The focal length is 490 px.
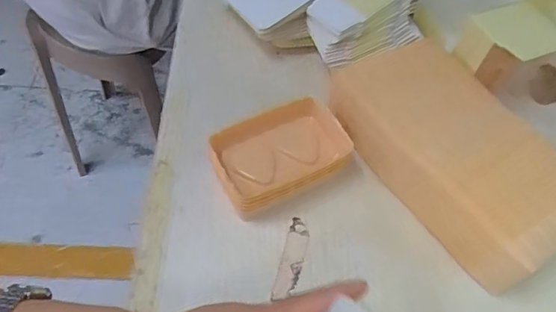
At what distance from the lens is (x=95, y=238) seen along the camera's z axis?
1150 mm

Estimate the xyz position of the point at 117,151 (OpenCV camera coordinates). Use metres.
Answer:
(-0.414, -0.011, 1.259)

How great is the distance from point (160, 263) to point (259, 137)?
0.126 metres

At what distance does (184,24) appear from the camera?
49.9cm

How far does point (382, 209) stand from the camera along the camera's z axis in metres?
0.381

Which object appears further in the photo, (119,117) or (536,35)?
(119,117)

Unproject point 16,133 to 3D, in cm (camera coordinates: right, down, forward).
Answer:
(-69.3, -6.0, 129.0)

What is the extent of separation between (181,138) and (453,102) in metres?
0.224

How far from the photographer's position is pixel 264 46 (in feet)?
1.535

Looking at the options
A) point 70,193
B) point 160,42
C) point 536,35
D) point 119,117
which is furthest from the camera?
point 119,117

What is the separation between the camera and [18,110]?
132.5 cm

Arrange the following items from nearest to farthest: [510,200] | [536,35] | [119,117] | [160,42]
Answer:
[510,200], [536,35], [160,42], [119,117]

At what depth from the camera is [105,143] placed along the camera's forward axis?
127.0 centimetres

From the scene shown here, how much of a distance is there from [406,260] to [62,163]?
1.080m

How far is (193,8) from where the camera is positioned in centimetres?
50.4

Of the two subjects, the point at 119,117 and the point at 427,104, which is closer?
the point at 427,104

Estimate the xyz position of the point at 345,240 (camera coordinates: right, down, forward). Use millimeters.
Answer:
(52, 66, 378)

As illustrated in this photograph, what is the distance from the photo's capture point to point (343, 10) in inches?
17.99

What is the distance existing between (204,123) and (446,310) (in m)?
0.249

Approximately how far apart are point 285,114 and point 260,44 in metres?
0.106

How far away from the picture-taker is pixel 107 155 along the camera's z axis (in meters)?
1.253

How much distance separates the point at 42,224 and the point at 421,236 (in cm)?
103.2

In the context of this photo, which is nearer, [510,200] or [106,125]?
[510,200]
